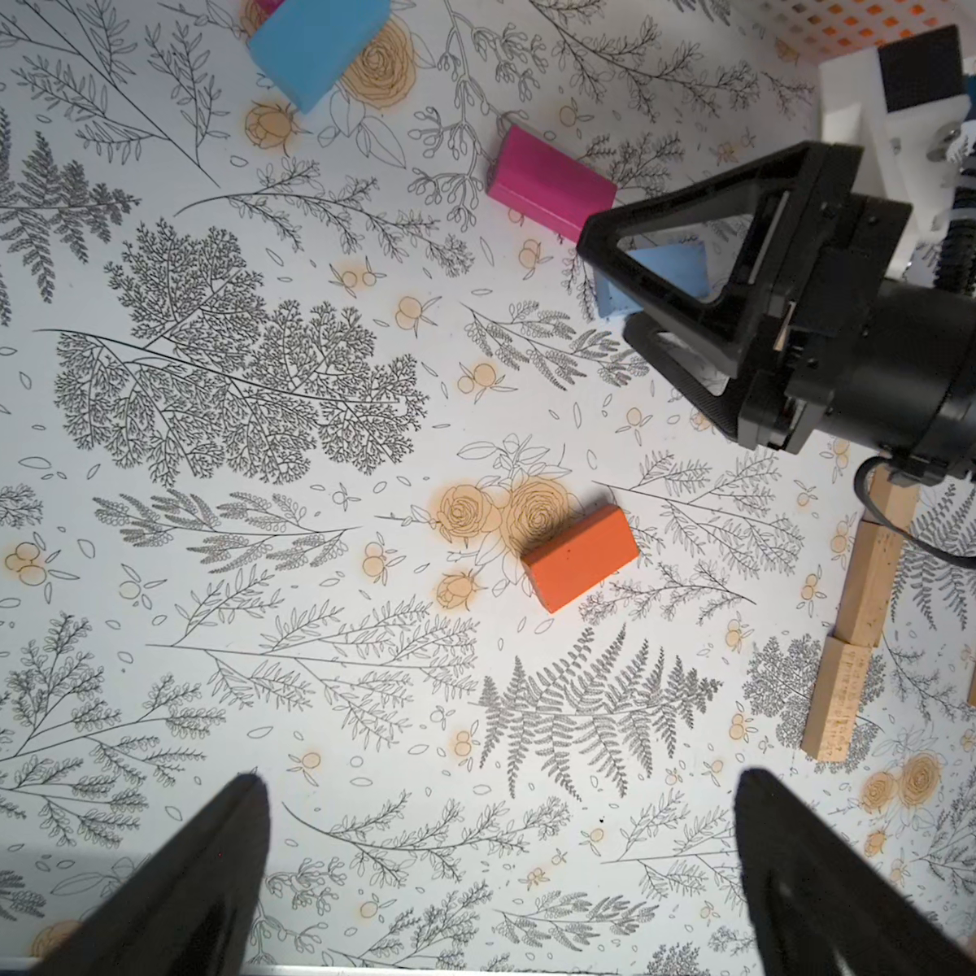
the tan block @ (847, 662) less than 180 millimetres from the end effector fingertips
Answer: no
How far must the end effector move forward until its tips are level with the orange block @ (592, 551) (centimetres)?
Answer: 18.5 centimetres
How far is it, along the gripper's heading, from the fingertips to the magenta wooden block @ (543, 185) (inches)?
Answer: 9.2 inches
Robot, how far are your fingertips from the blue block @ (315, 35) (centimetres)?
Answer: 27.6 centimetres
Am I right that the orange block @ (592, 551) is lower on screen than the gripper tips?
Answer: no
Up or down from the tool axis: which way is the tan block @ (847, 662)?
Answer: down
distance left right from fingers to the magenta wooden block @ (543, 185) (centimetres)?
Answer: right: 2.4 centimetres
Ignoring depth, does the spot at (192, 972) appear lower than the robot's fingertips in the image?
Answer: yes
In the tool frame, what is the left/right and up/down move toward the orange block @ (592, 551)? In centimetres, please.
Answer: right: 5.3 centimetres and down: 7.4 centimetres
